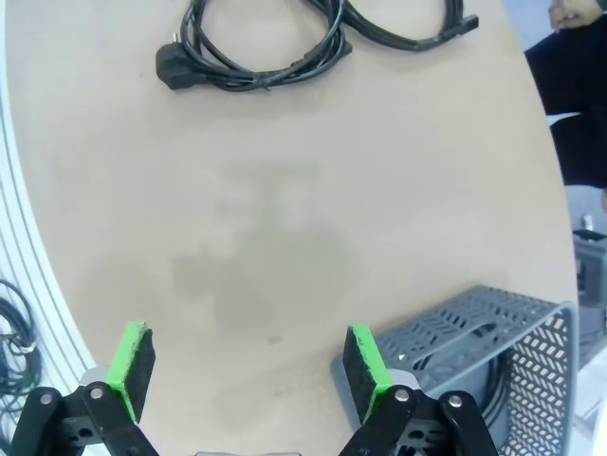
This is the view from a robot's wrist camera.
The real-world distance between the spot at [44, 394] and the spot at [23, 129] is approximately 0.323m.
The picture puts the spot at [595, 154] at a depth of 0.504m.
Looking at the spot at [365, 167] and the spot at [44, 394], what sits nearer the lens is the spot at [44, 394].
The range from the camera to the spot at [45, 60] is 0.255m.
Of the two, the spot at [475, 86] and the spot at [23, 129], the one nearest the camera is the spot at [23, 129].
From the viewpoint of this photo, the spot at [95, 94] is 0.270m away.
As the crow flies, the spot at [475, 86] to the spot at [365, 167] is 0.170m.
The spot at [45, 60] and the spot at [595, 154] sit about 0.892m from each other.
